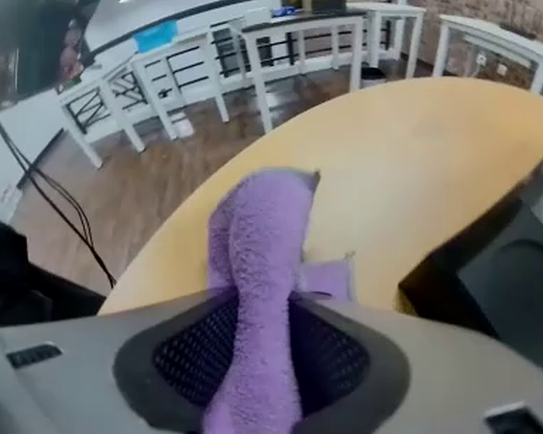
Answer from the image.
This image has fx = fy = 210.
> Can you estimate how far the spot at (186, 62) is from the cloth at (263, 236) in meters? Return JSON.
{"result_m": 2.74}
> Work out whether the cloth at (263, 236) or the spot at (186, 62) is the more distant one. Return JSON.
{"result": "spot at (186, 62)"}
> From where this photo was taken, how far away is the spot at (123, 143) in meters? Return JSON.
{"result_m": 1.91}
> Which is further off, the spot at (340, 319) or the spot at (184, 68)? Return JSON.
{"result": "spot at (184, 68)"}
